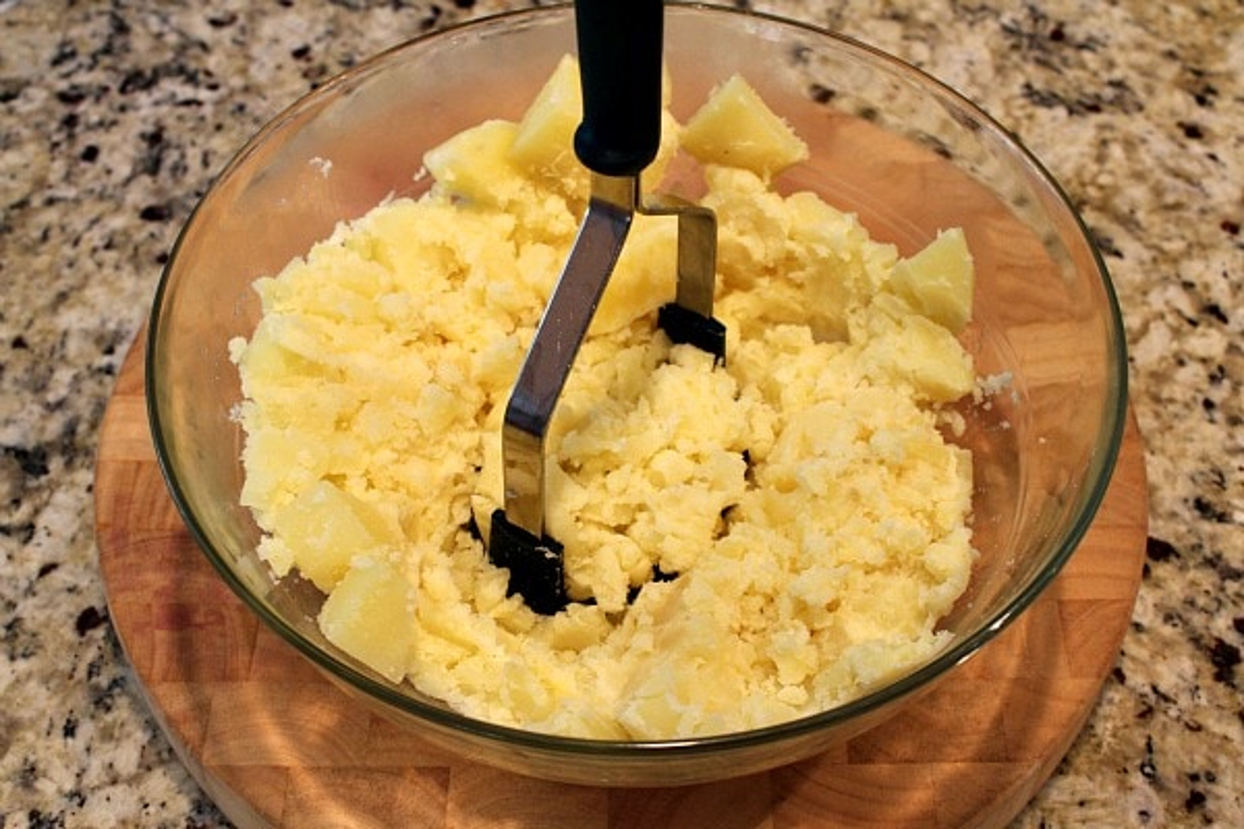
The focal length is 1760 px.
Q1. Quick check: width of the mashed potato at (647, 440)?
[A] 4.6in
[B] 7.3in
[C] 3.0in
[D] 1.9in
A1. [B] 7.3in

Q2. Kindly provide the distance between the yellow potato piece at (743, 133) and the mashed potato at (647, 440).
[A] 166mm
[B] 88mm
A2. [B] 88mm

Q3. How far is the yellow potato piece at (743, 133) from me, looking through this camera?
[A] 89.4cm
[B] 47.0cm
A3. [B] 47.0cm

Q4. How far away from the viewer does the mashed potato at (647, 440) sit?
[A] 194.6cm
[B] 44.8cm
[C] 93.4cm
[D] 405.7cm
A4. [B] 44.8cm

